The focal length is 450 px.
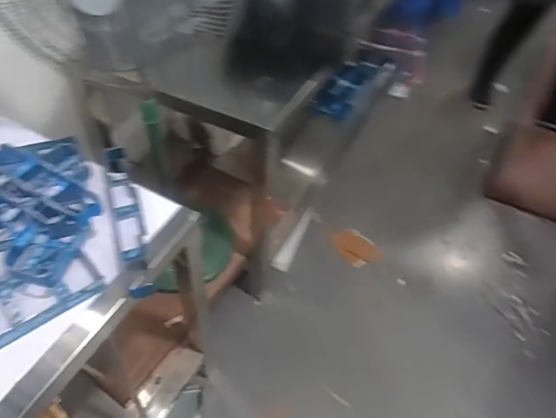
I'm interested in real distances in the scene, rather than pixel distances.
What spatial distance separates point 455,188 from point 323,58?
106.3cm

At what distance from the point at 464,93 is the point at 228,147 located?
4.192 feet

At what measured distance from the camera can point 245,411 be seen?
1.394m

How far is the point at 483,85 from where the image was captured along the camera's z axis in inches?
89.73

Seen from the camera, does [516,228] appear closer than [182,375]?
No

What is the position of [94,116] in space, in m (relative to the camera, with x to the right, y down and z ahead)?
(-0.620, -0.310, 1.432)

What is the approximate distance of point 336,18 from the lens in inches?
45.28

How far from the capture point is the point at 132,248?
2.693ft

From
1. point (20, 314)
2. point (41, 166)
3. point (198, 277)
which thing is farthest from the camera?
point (198, 277)

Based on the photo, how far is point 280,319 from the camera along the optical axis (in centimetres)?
164.7

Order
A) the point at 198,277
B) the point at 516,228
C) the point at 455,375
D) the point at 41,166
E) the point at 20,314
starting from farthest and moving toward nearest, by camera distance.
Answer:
1. the point at 516,228
2. the point at 455,375
3. the point at 198,277
4. the point at 41,166
5. the point at 20,314

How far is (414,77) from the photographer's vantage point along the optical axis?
2.408 m

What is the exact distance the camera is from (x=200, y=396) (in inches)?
55.22

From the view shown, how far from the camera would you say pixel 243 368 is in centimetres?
147.5

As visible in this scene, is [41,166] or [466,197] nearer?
[41,166]

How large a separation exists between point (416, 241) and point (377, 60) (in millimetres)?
856

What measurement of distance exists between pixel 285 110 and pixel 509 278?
3.433 feet

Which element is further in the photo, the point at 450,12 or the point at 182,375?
the point at 450,12

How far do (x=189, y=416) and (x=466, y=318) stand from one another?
1.018 metres

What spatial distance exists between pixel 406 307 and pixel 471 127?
0.839 metres

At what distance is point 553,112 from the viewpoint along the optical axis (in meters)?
2.042

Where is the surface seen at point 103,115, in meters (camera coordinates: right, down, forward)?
(-0.591, -0.316, 1.444)

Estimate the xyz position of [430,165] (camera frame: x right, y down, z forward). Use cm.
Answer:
(63.2, -18.4, 206.0)
